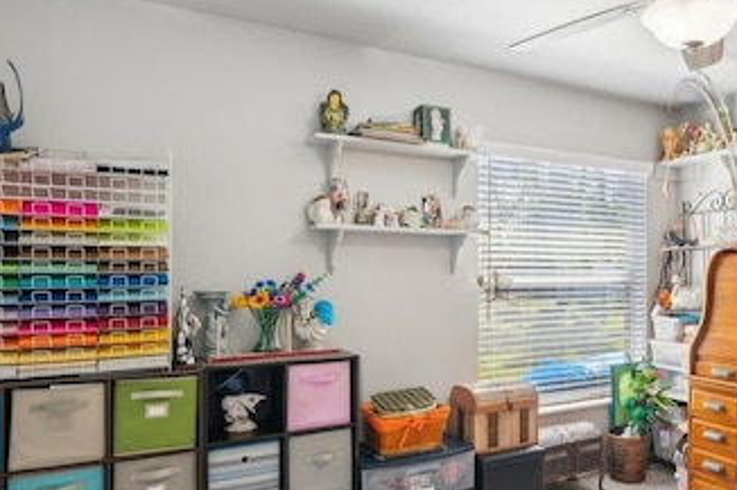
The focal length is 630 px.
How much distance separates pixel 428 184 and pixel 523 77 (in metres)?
0.93

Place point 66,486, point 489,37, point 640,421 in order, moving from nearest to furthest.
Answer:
point 66,486
point 489,37
point 640,421

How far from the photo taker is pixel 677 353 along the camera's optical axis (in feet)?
12.2

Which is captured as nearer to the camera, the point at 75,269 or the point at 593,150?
the point at 75,269

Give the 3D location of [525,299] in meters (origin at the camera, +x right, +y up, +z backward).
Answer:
(1.00, -0.34, -3.81)

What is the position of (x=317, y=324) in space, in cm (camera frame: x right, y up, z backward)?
(-21, -38, -311)

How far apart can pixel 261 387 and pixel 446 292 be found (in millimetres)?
1128

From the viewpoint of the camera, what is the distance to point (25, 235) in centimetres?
260

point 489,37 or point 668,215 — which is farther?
point 668,215

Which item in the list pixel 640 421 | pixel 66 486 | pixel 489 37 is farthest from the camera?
pixel 640 421

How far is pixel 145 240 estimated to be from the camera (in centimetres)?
272

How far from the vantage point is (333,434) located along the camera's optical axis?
2.90m

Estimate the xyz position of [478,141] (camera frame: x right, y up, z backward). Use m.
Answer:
(0.65, 0.60, -3.58)

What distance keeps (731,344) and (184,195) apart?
9.05 ft

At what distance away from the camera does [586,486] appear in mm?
3593

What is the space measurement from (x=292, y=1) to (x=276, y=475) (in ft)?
6.75

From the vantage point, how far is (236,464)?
2.77 meters

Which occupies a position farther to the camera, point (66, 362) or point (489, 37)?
point (489, 37)

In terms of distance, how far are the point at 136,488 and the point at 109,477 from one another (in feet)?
0.35

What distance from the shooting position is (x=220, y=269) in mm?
3118

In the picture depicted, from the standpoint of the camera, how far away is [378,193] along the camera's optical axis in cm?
344

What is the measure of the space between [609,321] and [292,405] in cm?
232

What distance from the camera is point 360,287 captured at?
11.1 feet
